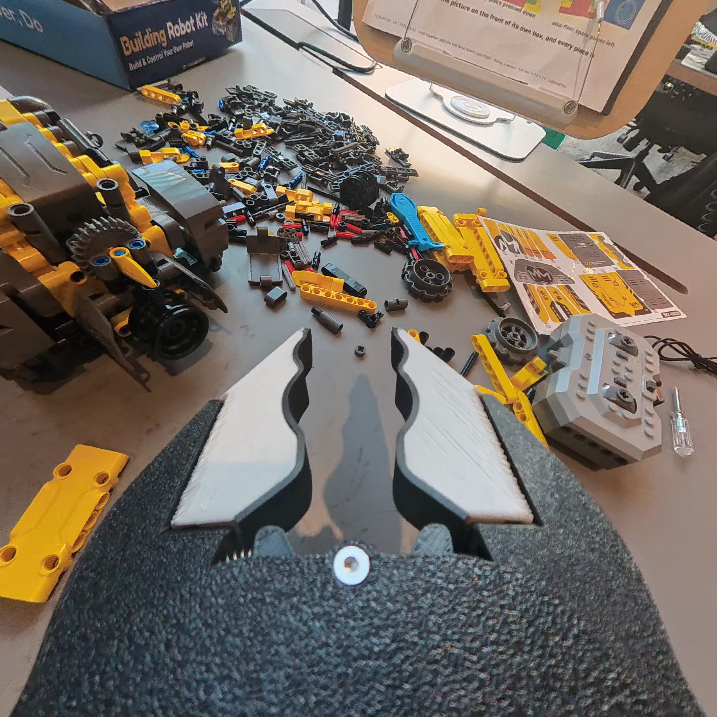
Operator: Pixel column 32, row 284 or pixel column 114, row 329, farther from camera?
Robot: pixel column 114, row 329
Operator: Tell me how far it is between pixel column 224, row 268 and pixel column 114, row 329.
Robot: approximately 94 millimeters
Operator: Please compute the straight-line distance between pixel column 544, row 152 and pixel column 312, row 54.
Robot: approximately 390 millimeters
Operator: From the viewpoint of this shot, is pixel column 544, row 152 under 200 millimeters away?
Robot: no
